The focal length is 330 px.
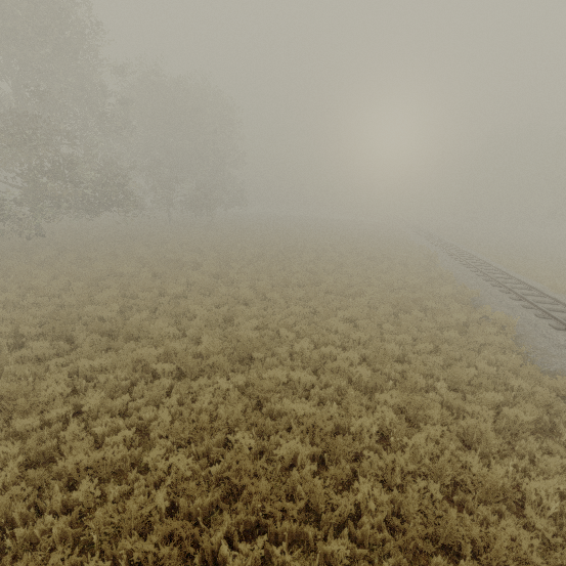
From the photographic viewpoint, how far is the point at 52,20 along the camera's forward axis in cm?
1880

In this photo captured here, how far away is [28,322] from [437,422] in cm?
1190

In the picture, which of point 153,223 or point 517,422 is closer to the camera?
point 517,422

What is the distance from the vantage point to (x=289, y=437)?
6.54 metres

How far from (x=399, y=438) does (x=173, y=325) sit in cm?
796

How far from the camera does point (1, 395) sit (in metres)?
7.65

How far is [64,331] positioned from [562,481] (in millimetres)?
12938

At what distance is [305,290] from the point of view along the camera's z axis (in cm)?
1580

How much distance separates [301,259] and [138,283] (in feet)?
36.4

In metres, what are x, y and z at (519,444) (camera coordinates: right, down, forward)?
(4.93, 3.37, 6.50)

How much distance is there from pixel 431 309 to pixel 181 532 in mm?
13114

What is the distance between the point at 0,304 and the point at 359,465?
43.5 feet

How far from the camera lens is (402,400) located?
24.0ft

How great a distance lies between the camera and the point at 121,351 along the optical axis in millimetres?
9529

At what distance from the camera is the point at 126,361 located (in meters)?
8.79

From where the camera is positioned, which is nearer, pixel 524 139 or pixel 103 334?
pixel 103 334

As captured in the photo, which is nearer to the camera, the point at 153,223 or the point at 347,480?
the point at 347,480

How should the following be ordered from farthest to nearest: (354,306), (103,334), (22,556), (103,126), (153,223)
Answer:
(153,223) > (103,126) > (354,306) > (103,334) > (22,556)

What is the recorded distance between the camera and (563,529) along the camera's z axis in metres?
4.61

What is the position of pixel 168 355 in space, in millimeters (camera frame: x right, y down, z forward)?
(-3247, 2081, 9446)

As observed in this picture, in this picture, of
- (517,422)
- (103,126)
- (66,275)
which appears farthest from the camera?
(103,126)
